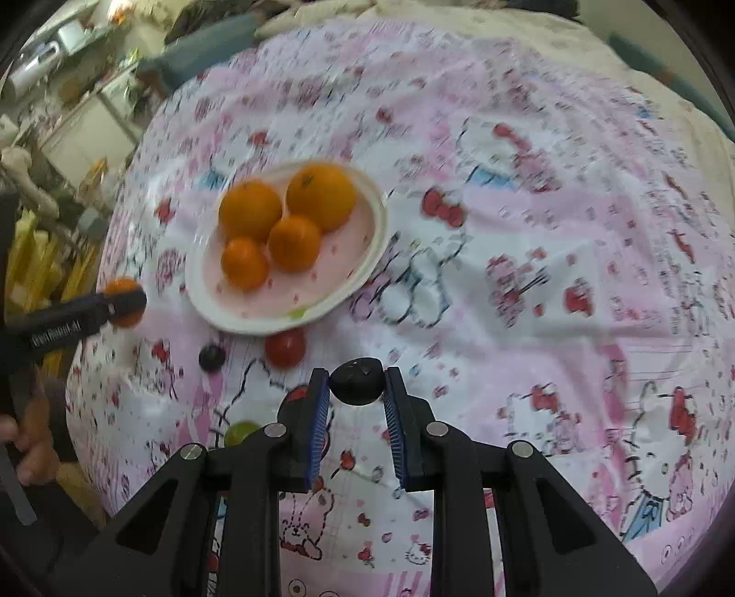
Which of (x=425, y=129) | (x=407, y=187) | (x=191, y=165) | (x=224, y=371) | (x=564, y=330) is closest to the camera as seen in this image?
(x=564, y=330)

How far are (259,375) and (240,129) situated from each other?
0.362m

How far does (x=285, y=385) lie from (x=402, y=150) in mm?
264

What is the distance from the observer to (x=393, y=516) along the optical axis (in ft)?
0.443

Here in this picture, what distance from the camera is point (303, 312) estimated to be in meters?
0.204

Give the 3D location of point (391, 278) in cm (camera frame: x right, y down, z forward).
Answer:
(2.7, -2.1, 21.5)

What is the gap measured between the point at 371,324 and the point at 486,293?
8.8 cm

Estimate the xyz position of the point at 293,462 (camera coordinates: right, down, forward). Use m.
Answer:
(-0.017, 0.042, 0.066)

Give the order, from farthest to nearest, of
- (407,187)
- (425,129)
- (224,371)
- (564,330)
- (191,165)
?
1. (191,165)
2. (425,129)
3. (407,187)
4. (224,371)
5. (564,330)

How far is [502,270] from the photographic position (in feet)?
0.626

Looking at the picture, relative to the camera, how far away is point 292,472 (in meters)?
0.063

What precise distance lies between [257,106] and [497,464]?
49.6 cm

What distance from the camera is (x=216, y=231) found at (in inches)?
10.39

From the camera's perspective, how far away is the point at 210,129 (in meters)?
0.342

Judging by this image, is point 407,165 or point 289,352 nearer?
point 289,352

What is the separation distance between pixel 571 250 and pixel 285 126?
375mm

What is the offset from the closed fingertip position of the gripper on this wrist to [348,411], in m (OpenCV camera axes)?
(-0.006, 0.035, 0.052)

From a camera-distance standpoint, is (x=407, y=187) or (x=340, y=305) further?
(x=407, y=187)

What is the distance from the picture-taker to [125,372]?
213 mm

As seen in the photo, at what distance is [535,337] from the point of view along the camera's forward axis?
18.1cm

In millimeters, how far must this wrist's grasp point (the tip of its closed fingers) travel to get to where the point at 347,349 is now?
70

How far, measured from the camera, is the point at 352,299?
0.215 m

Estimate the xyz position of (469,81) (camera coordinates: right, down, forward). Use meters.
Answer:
(0.167, -0.330, 0.295)

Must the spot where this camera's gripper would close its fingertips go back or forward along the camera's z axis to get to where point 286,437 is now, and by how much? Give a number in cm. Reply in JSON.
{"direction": "back", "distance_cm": 5.7}

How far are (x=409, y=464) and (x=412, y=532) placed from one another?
11.7cm

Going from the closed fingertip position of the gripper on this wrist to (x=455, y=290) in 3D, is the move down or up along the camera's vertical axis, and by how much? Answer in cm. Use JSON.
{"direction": "up", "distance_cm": 4.8}

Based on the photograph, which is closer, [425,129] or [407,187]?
[407,187]
